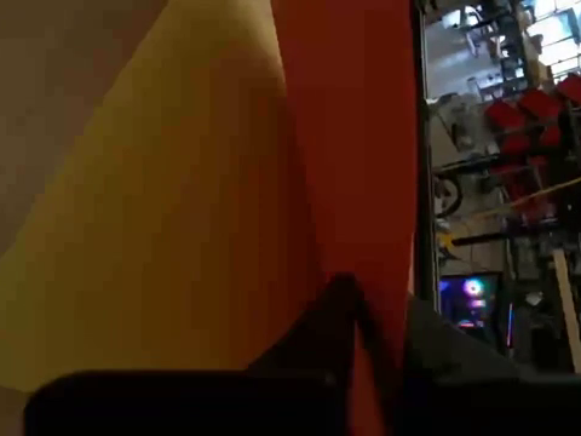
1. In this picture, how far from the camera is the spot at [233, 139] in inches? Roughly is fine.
~9 inches
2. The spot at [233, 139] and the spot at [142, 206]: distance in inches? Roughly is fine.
~3 inches
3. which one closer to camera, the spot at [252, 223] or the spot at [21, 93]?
the spot at [21, 93]
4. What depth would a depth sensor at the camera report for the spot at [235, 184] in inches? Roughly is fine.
~9 inches
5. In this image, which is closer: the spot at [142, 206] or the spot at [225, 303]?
the spot at [142, 206]
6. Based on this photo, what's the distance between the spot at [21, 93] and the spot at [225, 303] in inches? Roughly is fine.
~5 inches
